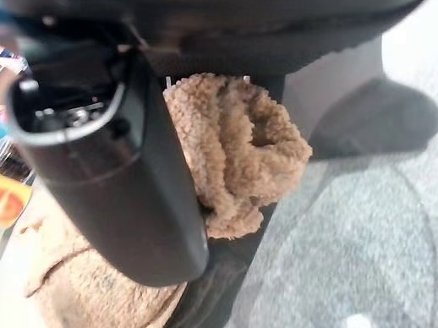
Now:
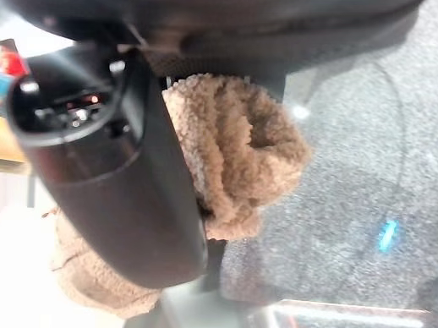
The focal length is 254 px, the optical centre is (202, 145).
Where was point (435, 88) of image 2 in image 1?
out of view
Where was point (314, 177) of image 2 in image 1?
[322, 295]
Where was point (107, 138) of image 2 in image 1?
on the gripper
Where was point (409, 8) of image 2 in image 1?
on the gripper
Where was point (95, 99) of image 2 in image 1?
moved
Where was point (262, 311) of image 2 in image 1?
out of view
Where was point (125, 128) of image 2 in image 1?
moved
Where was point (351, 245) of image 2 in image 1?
out of view
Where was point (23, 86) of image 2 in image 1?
on the gripper
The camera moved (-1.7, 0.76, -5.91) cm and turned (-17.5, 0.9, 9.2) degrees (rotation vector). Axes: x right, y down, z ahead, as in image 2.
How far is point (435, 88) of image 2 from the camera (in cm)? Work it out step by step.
Same point in image 1: out of view, so can't triangulate
Depth ~ 41.0 cm
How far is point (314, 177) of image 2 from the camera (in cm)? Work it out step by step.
Same point in image 1: (322, 295)
Lens distortion: small
With the camera's turn undone = (322, 295) rotated by (17.5, -0.9, -9.2) degrees = (319, 186)
Shift in y = 186 - 177 = 9 px, too small to triangulate
Depth ~ 49.2 cm
